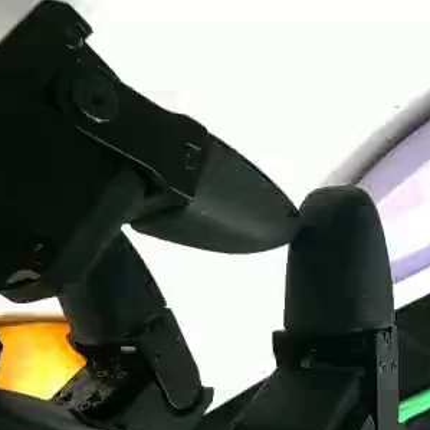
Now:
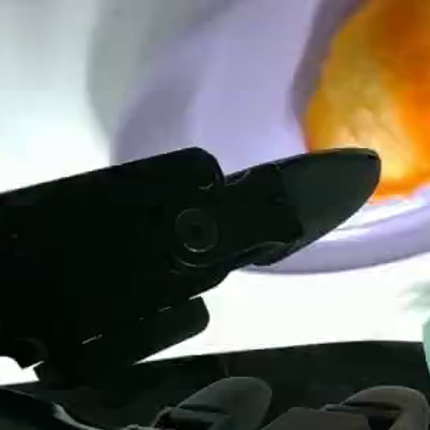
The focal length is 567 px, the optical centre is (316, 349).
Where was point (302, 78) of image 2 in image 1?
hidden
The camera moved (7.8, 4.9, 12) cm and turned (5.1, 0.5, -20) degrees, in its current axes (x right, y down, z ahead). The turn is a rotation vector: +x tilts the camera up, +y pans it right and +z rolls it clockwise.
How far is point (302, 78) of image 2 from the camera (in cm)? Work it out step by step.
Match in image 1: hidden, so can't triangulate
Estimated depth ~ 19.3 cm
